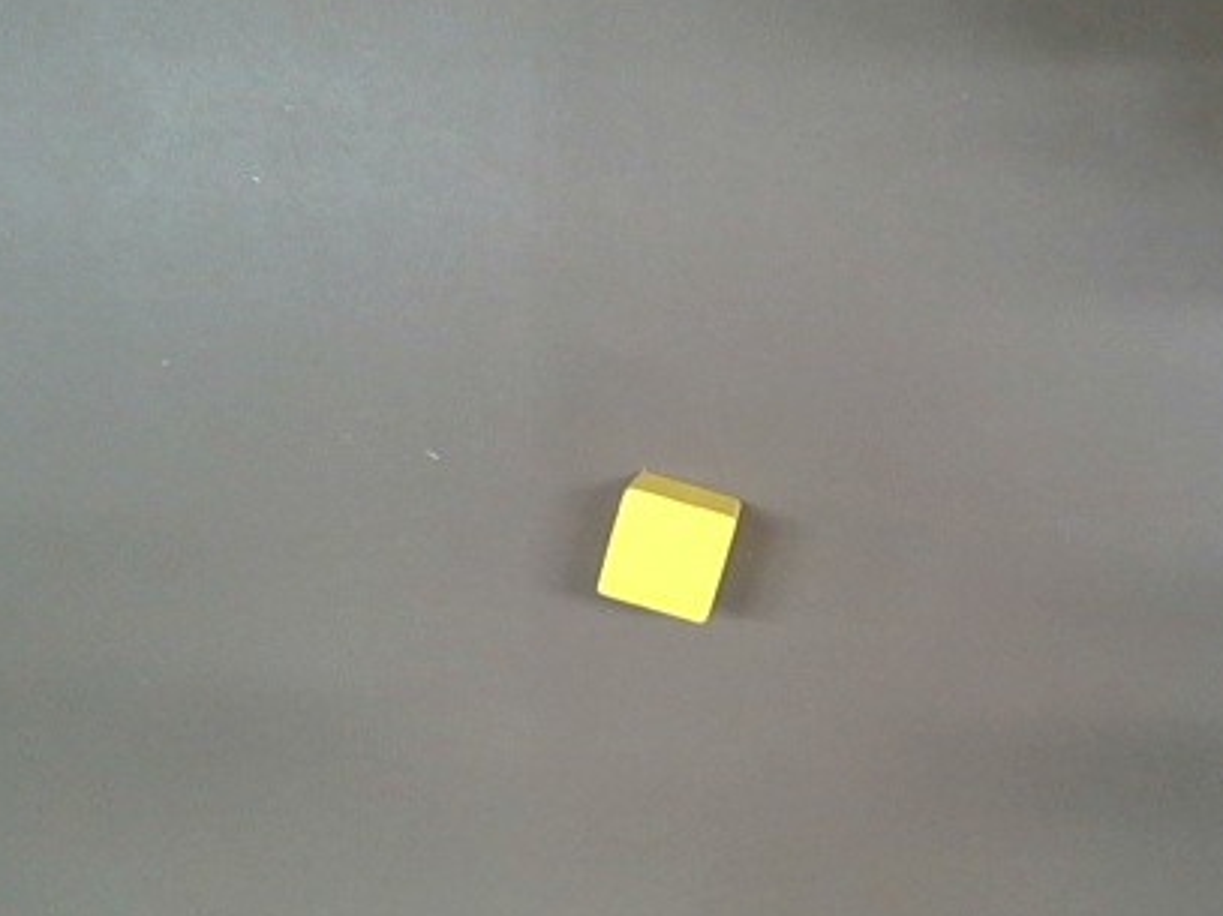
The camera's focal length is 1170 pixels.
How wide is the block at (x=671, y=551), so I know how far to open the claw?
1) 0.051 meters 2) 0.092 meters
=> 1) 0.051 meters
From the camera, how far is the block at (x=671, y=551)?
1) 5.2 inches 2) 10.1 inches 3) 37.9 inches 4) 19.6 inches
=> 4) 19.6 inches
